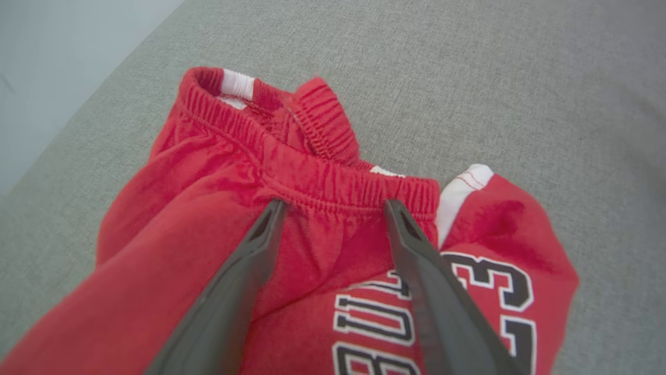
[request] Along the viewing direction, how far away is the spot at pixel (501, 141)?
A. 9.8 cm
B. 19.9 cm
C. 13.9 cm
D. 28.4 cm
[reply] C. 13.9 cm
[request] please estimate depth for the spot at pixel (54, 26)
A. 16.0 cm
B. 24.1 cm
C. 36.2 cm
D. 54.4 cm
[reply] B. 24.1 cm
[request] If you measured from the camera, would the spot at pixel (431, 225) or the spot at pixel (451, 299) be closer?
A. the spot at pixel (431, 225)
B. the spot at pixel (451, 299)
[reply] B. the spot at pixel (451, 299)
